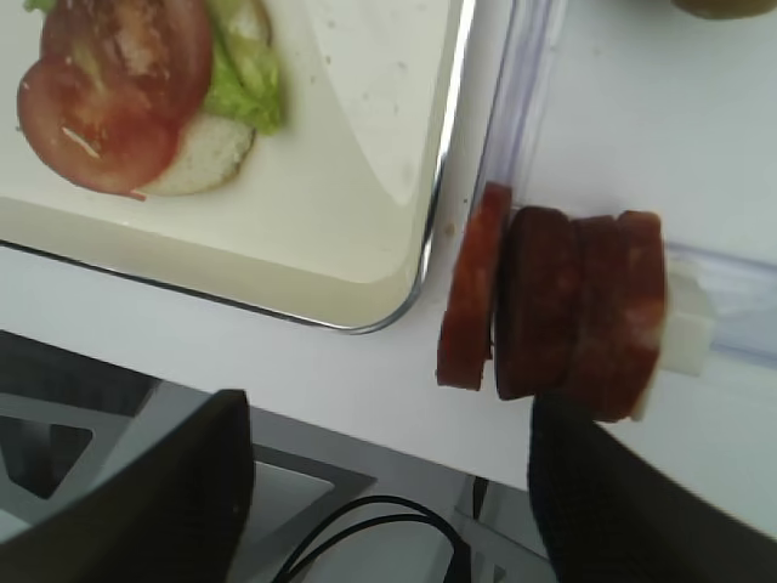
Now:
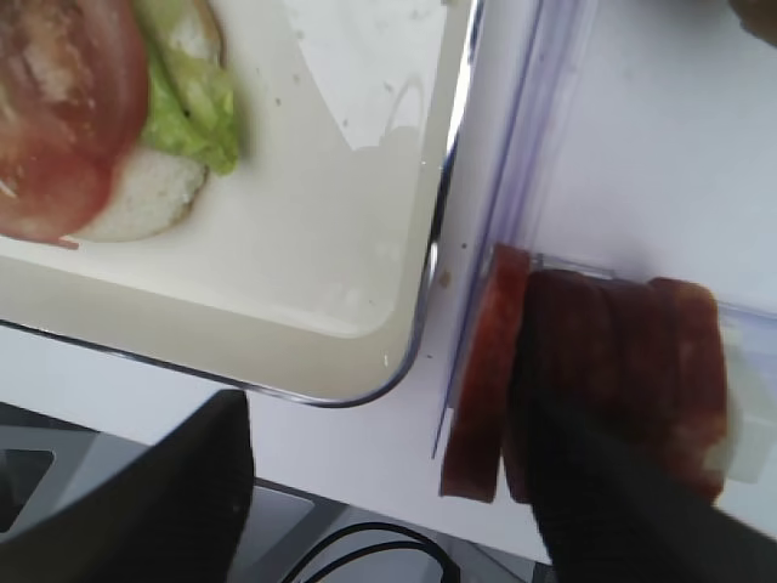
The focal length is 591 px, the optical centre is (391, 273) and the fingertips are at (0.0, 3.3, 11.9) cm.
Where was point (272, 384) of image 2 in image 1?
[300, 314]
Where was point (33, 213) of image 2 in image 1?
[111, 169]
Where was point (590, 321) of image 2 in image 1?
[557, 235]
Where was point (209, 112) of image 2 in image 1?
[258, 83]
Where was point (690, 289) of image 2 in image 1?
[642, 214]
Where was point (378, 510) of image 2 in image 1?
[389, 444]
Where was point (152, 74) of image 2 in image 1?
[215, 52]
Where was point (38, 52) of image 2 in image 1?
[127, 36]
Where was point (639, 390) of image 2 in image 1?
[595, 285]
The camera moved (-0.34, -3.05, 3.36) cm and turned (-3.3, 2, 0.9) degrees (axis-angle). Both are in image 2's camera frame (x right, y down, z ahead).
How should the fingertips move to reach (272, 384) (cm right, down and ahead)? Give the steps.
In image 1: (300, 314)
Lens distortion: small
With the camera's turn undone = (300, 314) rotated by (3.3, -2, -0.9) degrees = (279, 282)
Shift in y = 282 − 384 = -102 px
Pixels from centre = 282 − 273 = 9 px
Depth = (focal length × move down − pixels from centre × move ahead) / shift = (591 × (-3.05) − 9 × 3.36) / (-102) = (-1802.55 − 30.24) / (-102) = -1832.79 / (-102) = 18.0 cm
Right of the camera = (x − centre x) × depth / focal length = (272 − 391) × 18.0 / 591 = -3.6 cm
Down from the camera = (y − centre y) × depth / focal length = (384 − 273) × 18.0 / 591 = 3.4 cm
From the fingertips = (right, down, depth) − fingertips = (-3.6, 3.4, 18.0) − (0.0, 3.3, 11.9) = (-3.6, 0.1, 6.1) cm
Would closing now pinch that exact spot? no
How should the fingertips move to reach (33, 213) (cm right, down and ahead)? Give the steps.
In image 1: (111, 169)
Lens distortion: small
With the camera's turn undone = (111, 169) rotated by (3.3, -2, -0.9) degrees = (80, 136)
Shift in y = 136 − 213 = -77 px
Pixels from centre = 136 − 273 = -137 px
Depth = (focal length × move down − pixels from centre × move ahead) / shift = (591 × (-3.05) − (-137) × 3.36) / (-77) = (-1802.55 − (-460.32)) / (-77) = -1342.23 / (-77) = 17.4 cm
Right of the camera ≈ -10.4 cm
Down from the camera ≈ -1.7 cm
From the fingertips = (right, down, depth) − fingertips = (-10.4, -1.7, 17.4) − (0.0, 3.3, 11.9) = (-10.4, -5.0, 5.5) cm
Would closing now pinch that exact spot? no
